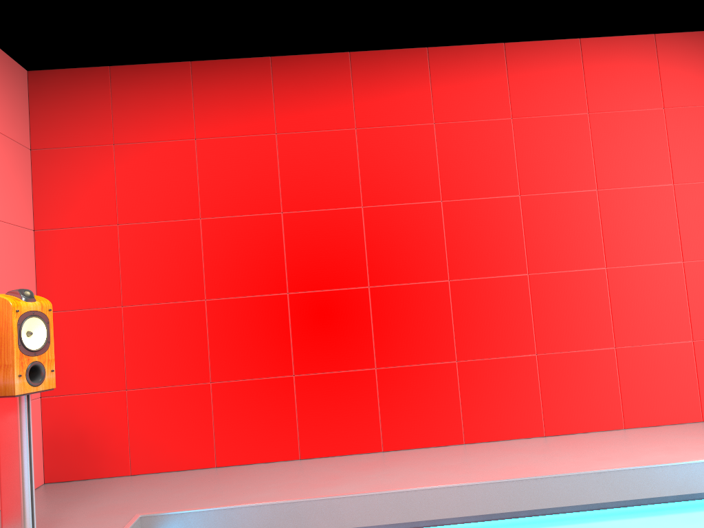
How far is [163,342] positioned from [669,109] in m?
3.52

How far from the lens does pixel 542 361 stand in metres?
3.77

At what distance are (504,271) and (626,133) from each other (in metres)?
1.20

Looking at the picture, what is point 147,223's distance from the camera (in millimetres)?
3726

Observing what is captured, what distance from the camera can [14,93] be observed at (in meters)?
3.57

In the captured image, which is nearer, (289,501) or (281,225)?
(289,501)

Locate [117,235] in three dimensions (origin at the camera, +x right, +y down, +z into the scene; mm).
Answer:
(-1425, -174, 3711)

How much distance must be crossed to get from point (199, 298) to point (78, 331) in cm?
74

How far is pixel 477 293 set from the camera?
3.78 m

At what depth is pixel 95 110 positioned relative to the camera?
3767 mm

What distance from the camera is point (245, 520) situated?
2.84m

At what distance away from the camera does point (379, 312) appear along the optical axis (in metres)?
3.75

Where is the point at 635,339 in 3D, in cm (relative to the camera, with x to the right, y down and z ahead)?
(177, 47, 381)

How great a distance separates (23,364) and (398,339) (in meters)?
2.08

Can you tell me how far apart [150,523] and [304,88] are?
260 cm

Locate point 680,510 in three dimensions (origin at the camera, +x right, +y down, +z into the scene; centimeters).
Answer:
(162, 122, 301)

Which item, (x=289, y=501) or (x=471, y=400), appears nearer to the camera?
(x=289, y=501)

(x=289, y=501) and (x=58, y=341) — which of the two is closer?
(x=289, y=501)

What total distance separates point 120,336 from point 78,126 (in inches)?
52.0

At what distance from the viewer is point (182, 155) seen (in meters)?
3.77

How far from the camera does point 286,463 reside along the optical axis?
360 centimetres
